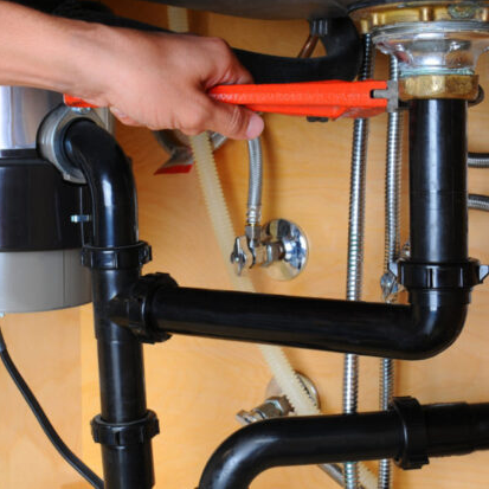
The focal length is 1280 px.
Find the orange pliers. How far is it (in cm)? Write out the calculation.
Pixel: (300, 97)
Edges: (65, 100), (390, 95)
Apparent span = √((390 − 65)² + (100 − 95)²) = 325 px
Actual span ≈ 21.5 cm
Depth = focal length × actual span / apparent span = 1280 × 21.5 / 325 = 84.7 cm
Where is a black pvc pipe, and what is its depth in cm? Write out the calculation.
Pixel: (306, 319)
Edges: (110, 311), (462, 326)
Apparent span = √((462 − 110)² + (326 − 311)²) = 352 px
Actual span ≈ 23.9 cm
Depth = focal length × actual span / apparent span = 1280 × 23.9 / 352 = 86.9 cm
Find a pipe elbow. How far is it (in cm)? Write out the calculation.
Pixel: (435, 321)
Edges: (411, 359), (456, 288)
Apparent span = √((456 − 411)² + (359 − 288)²) = 84 px
Actual span ≈ 5.5 cm
Depth = focal length × actual span / apparent span = 1280 × 5.5 / 84 = 83.8 cm
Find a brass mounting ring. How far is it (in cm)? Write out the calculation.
Pixel: (439, 87)
Edges: (398, 89), (478, 85)
Apparent span = √((478 − 398)² + (89 − 85)²) = 80 px
Actual span ≈ 5.3 cm
Depth = focal length × actual span / apparent span = 1280 × 5.3 / 80 = 84.8 cm
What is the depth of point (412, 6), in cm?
85.7
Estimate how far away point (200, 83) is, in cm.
87.3
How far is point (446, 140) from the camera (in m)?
0.848
